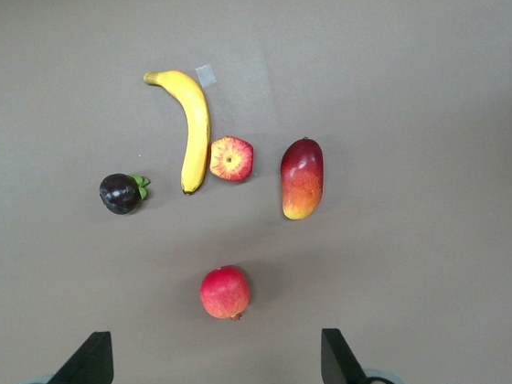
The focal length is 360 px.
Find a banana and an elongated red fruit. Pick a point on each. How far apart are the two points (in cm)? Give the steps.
Banana: pixel (180, 85), depth ≈ 51.7 cm
Elongated red fruit: pixel (303, 163), depth ≈ 50.9 cm
Offset in the image plane ≈ 21.1 cm
Depth offset = 51.7 - 50.9 = 0.8 cm
Straight-line distance = sqrt(offset in the image plane^2 + depth offset^2) = sqrt(21.1^2 + 0.8^2) = 21.1 cm
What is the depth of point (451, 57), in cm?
53.2
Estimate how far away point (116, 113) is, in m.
0.554
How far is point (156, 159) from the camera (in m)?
0.566
